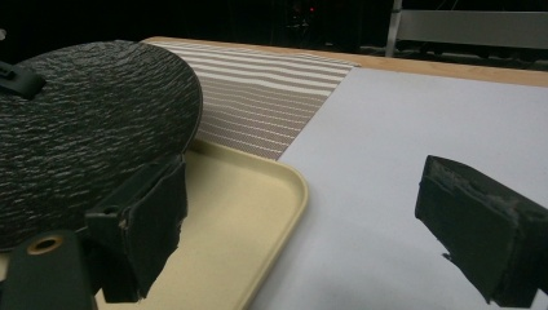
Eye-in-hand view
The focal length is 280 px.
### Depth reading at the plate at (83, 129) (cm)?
23.5 centimeters

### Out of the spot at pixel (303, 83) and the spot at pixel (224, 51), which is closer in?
the spot at pixel (303, 83)

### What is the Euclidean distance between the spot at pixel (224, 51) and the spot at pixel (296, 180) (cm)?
36.1 centimeters

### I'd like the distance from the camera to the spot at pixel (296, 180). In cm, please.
21.3 centimeters

